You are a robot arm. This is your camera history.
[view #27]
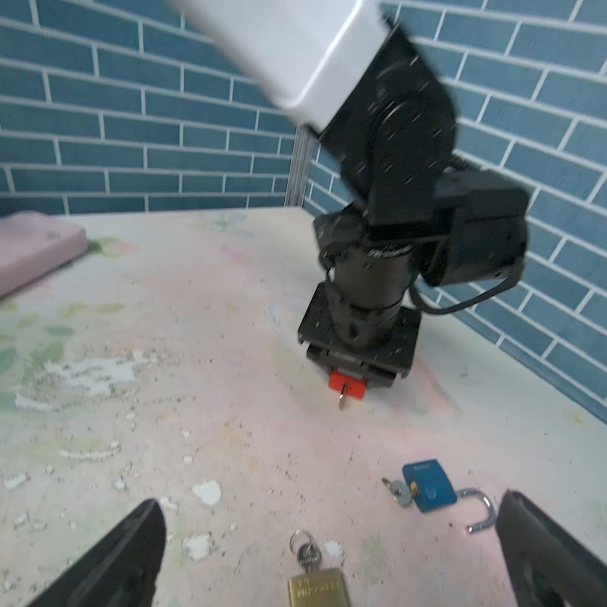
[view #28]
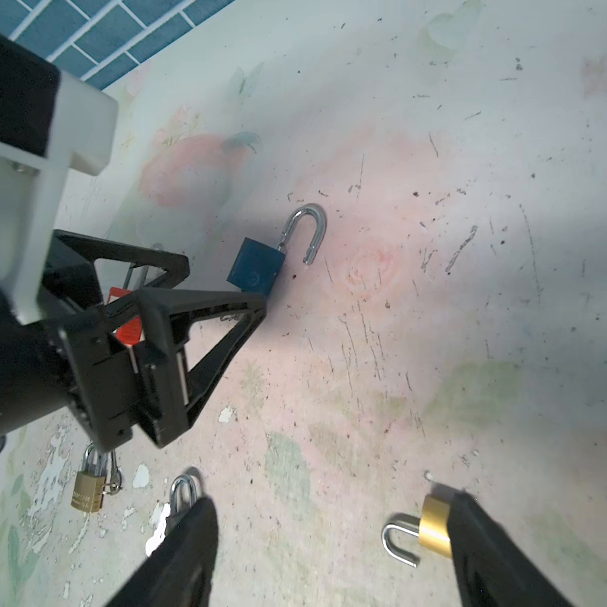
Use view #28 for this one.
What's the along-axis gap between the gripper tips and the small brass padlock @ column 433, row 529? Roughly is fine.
About 37 millimeters along the axis.

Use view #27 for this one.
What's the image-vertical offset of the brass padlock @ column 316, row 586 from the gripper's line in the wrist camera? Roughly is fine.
Should be 158 millimeters down.

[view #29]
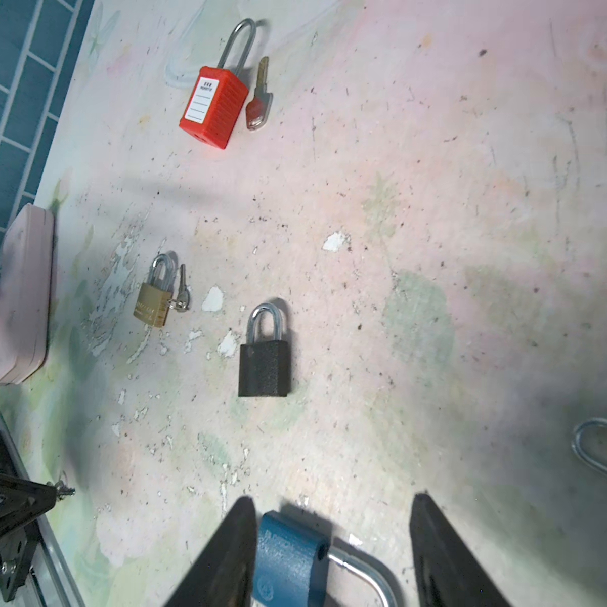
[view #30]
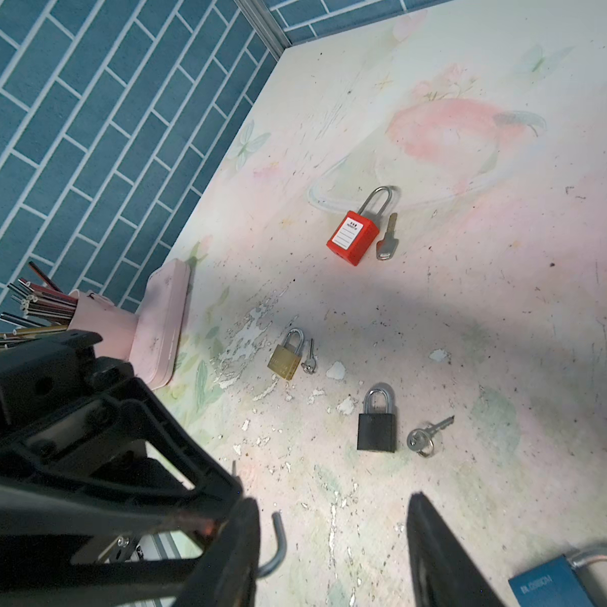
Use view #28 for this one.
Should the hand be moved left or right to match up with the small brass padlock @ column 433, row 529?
My answer: right.

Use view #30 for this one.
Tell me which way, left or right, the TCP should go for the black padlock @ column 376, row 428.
Looks like right.

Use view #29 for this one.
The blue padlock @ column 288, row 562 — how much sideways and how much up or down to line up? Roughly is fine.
Translate 17 millimeters to the left and 75 millimeters down.

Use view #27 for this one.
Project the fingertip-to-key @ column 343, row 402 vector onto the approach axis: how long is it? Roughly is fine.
About 225 millimeters.

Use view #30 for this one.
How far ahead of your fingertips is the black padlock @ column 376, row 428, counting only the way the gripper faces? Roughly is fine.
Approx. 152 millimeters.

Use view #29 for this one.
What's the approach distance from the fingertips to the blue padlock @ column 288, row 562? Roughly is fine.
31 millimeters or so.

